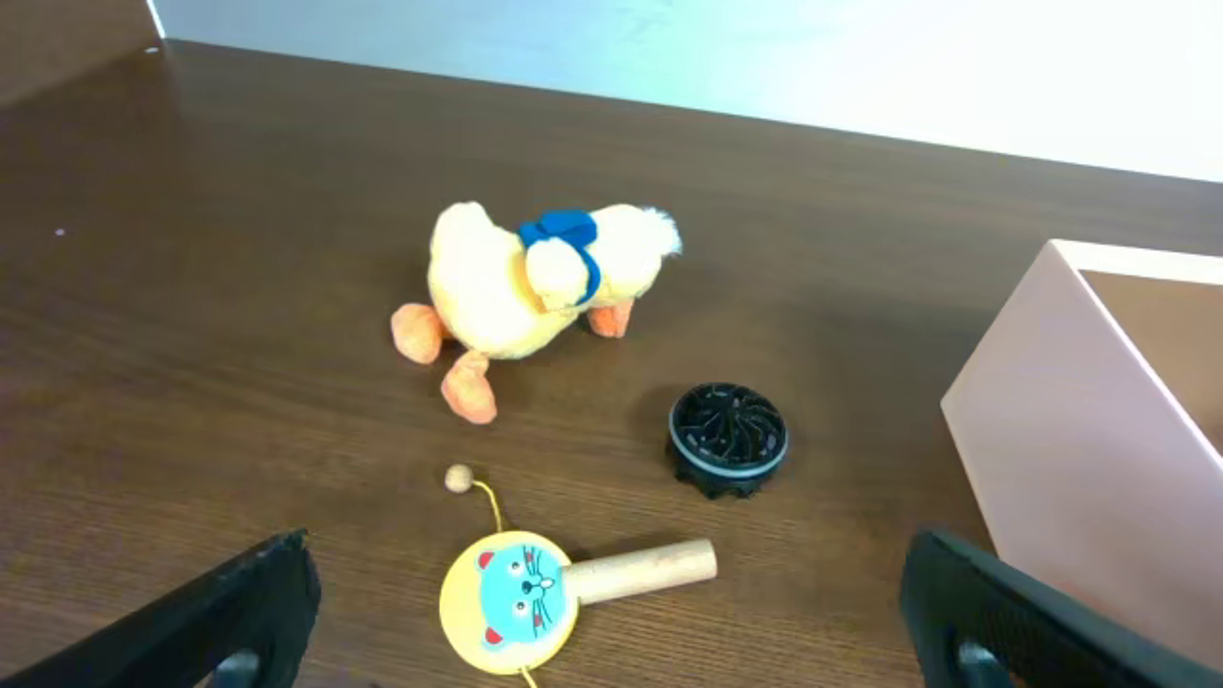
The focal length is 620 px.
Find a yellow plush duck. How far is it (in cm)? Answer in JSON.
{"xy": [516, 283], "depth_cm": 28.0}
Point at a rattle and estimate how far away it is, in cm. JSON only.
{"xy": [516, 589], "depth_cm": 22.1}
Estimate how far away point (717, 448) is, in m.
0.264
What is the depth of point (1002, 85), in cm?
52.8
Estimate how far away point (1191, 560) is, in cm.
18.0
